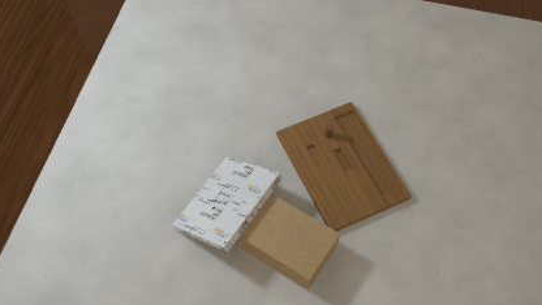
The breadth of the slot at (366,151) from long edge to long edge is 3 centimetres.
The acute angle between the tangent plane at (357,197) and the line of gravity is 90 deg.
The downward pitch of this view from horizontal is 59 deg.
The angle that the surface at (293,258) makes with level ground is 1 deg.
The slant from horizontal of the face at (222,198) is 26 deg.
